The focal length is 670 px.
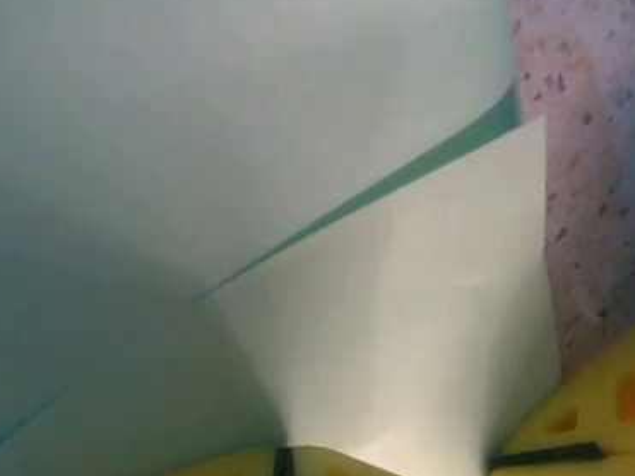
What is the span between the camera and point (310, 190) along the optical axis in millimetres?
81

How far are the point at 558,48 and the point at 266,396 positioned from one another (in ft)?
0.21

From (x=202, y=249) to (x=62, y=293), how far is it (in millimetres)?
16

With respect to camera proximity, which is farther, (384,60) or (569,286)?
(569,286)

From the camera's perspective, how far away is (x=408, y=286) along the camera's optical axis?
0.10m

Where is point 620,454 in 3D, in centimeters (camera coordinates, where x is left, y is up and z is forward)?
(-4.7, -3.4, 10.6)

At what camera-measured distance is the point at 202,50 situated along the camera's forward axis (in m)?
0.07

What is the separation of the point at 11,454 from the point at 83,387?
0.034 feet

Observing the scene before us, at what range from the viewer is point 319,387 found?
93 mm

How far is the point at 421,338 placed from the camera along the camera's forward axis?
3.95 inches

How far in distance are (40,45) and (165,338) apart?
3.5cm

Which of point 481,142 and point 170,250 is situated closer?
point 170,250

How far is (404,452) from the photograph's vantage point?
0.11 meters

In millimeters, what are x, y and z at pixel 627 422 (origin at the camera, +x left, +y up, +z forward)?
(-50, -30, 111)

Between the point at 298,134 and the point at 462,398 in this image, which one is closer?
the point at 298,134

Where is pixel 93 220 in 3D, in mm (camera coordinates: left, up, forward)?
(23, 2, 67)

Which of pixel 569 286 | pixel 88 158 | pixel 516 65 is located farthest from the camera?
pixel 569 286

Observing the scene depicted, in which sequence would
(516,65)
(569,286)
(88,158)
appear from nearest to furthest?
(88,158) → (516,65) → (569,286)

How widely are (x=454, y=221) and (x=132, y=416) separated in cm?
5.1

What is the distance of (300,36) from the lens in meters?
0.07

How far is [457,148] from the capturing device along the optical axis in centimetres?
9.1

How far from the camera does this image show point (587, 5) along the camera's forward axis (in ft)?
0.31
